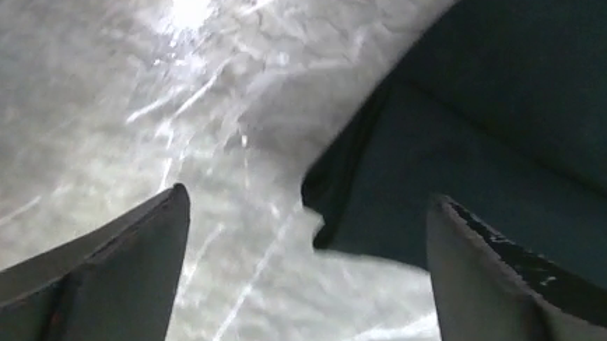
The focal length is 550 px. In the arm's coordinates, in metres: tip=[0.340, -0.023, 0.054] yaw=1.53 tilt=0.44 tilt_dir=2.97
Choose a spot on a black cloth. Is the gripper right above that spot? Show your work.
Black cloth: pixel (586, 101)
Going straight down, the gripper lands at: (304, 138)
Gap right in the picture: about 0.092 m
Gap up in the picture: about 0.015 m
Picture right, in the arm's axes = (cos(yaw), sin(yaw)) = (cos(1.53), sin(1.53)) = (0.041, 0.999)
Picture up, in the arm's axes = (-sin(yaw), cos(yaw)) = (-0.999, 0.041)
Move = gap right * picture right + gap up * picture up = 0.092 * (0.041, 0.999) + 0.015 * (-0.999, 0.041) = (-0.011, 0.093) m
Target = tip + move = (0.340, -0.023) + (-0.011, 0.093) = (0.329, 0.070) m
Length of the move = sqrt((-0.011)^2 + 0.093^2) = 0.094 m
Lined up (within 0.02 m)? 0.094 >= 0.02, so no
